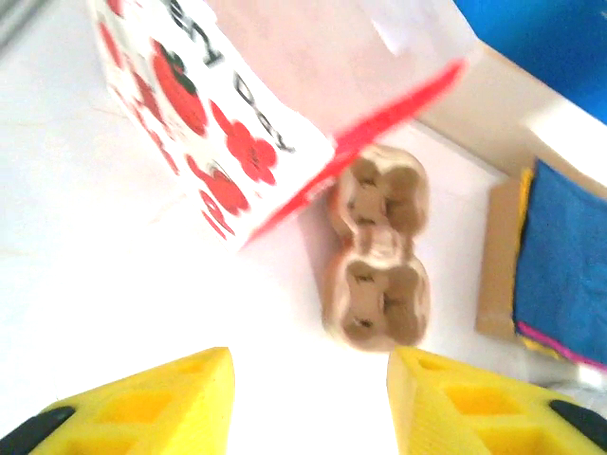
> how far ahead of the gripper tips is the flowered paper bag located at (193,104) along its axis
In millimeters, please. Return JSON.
{"result_mm": 147}
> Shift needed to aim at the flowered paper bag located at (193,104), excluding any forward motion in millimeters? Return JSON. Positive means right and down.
{"right_mm": -64, "down_mm": -44}
